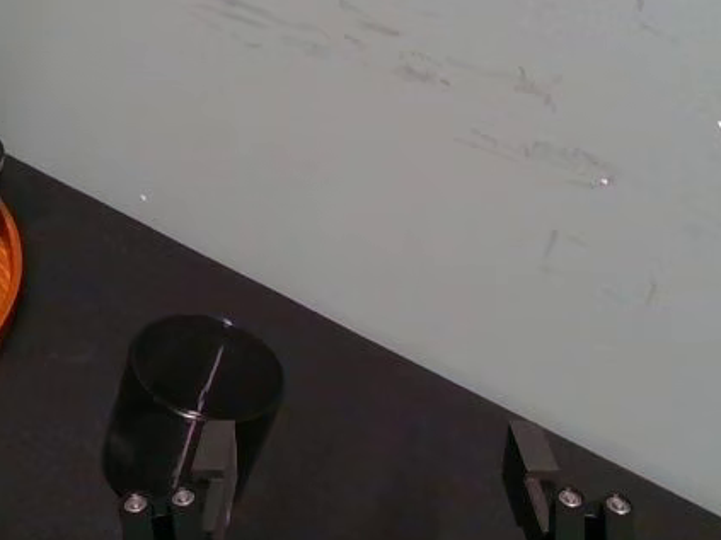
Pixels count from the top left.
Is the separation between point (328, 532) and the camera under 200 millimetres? No.
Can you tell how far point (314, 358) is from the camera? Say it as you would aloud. Four hundred six millimetres.
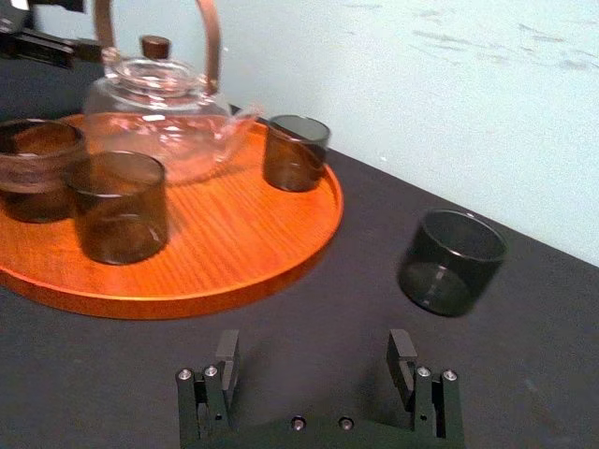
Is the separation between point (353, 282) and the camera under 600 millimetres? Yes.
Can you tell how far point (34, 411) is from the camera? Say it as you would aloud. One hundred eighty-three millimetres.
